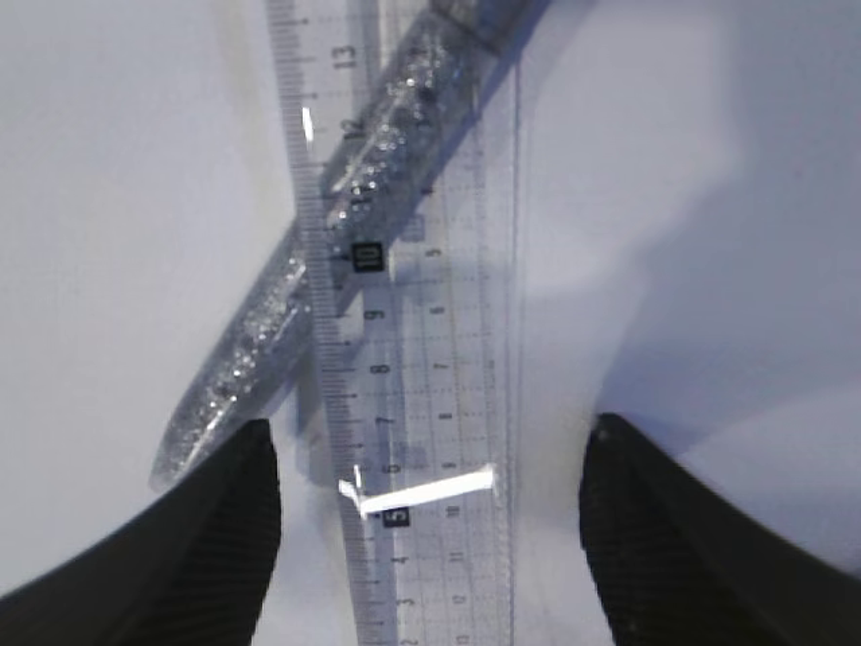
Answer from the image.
Measured from the fingertips, the ruler seen at (458, 446) is 7 millimeters away.
Laterally, the silver glue pen seen at (276, 312) lies away from the gripper tips by 26 millimeters to the left.
